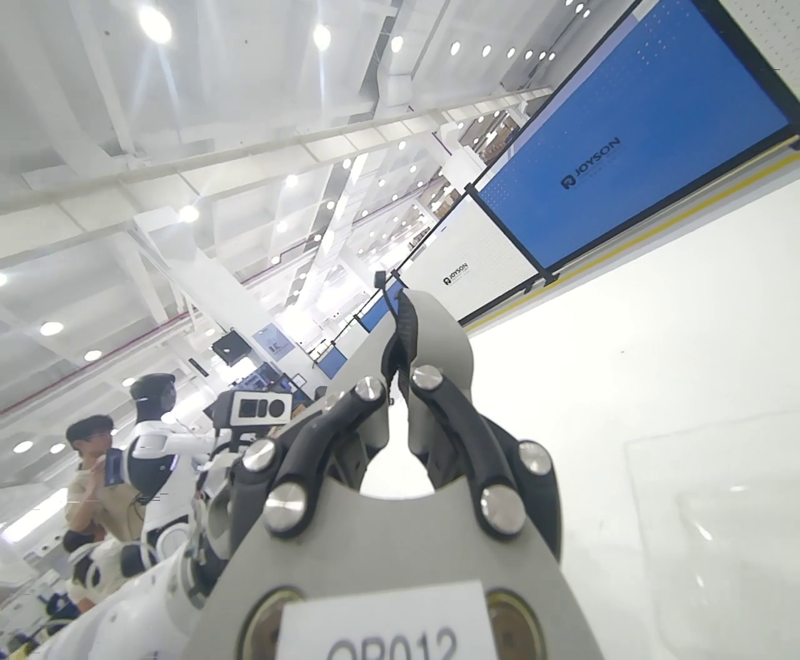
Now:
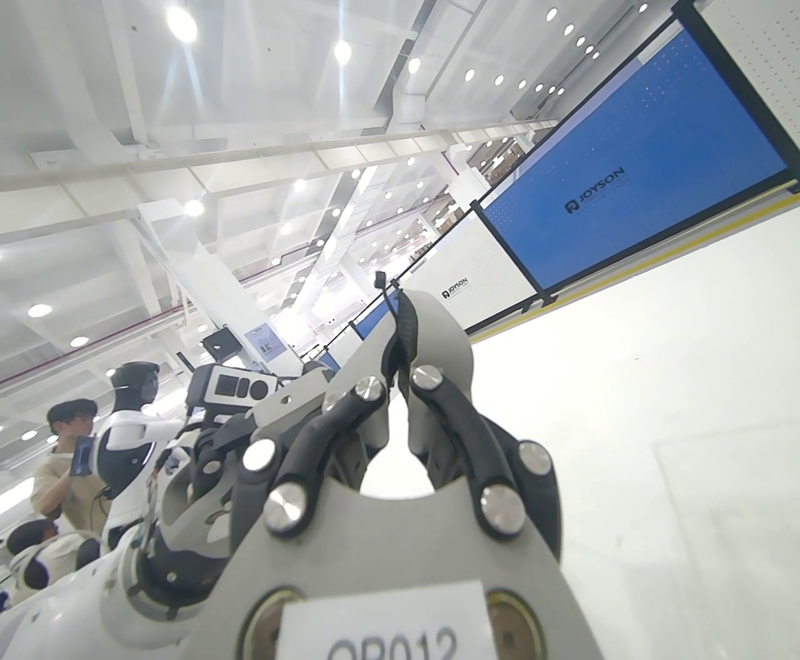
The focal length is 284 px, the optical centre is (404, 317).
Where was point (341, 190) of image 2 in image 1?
[334, 182]
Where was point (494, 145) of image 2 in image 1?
[486, 121]
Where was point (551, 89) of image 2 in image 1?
[541, 54]
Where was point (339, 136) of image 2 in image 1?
[327, 126]
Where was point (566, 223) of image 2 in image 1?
[563, 200]
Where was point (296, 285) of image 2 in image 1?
[298, 282]
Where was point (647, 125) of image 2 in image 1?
[642, 89]
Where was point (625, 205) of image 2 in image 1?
[623, 176]
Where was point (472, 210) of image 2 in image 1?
[468, 194]
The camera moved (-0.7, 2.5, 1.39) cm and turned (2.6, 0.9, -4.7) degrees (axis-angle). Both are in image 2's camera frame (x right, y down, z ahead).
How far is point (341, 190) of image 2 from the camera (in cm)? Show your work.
Match in image 1: (334, 182)
Lens distortion: small
With the camera's turn undone = (334, 182) rotated by (-2.6, -0.9, 4.7) degrees = (341, 192)
Disparity in y = 192 − 190 = 2 px, too small to triangulate
Depth by eye ≈ 819.8 cm
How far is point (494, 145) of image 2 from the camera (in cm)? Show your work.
Match in image 1: (486, 121)
Lens distortion: small
With the camera's turn undone = (486, 121) rotated by (-2.6, -0.9, 4.7) degrees = (494, 147)
Disparity in y = 147 − 145 = 2 px, too small to triangulate
Depth by eye ≈ 994.1 cm
